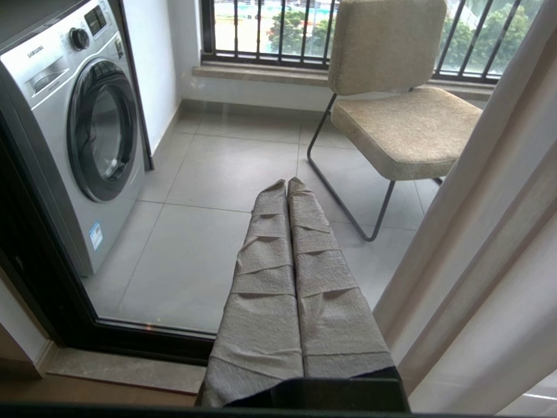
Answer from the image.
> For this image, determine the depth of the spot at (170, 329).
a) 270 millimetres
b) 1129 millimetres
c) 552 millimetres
b
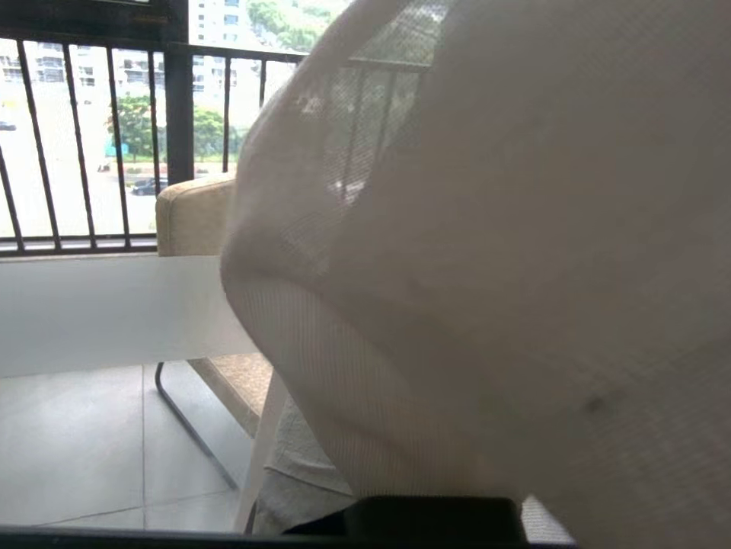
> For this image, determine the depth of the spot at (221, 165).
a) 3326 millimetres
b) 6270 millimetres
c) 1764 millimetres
c
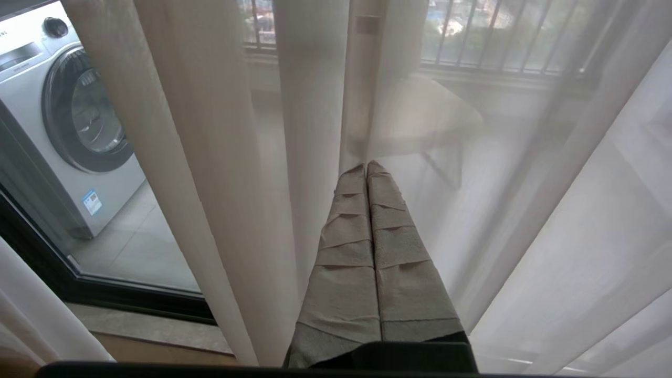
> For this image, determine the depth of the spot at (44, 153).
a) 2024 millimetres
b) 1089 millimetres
b
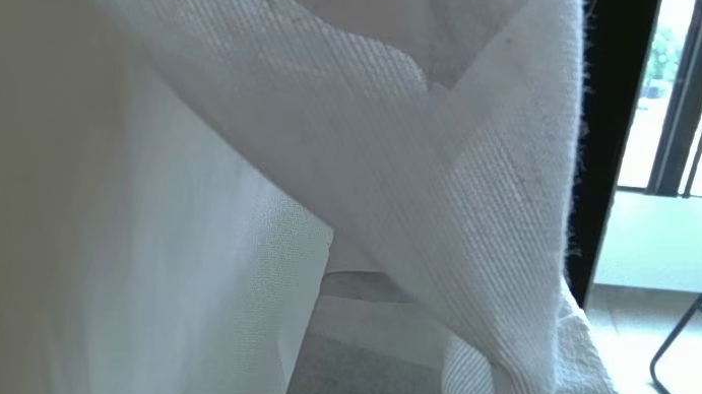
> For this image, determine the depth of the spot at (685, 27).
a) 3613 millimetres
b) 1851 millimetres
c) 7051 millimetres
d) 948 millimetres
b
